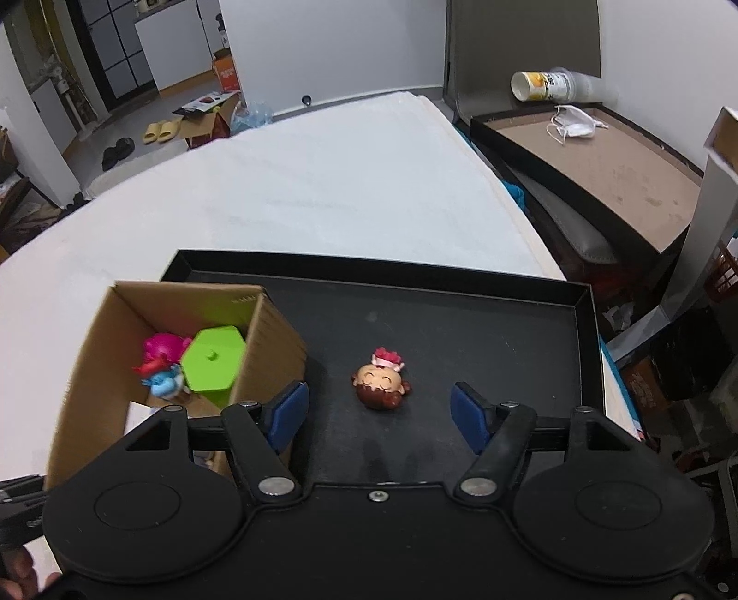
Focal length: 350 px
To blur out the face mask for privacy, which half of the image can stay sharp, left or right?
a. left b. right
=> a
If you swept your gaze across the photo from one side edge to the other, which edge, left or right, should you start from to reach the face mask as early as possible?
a. right b. left
=> a
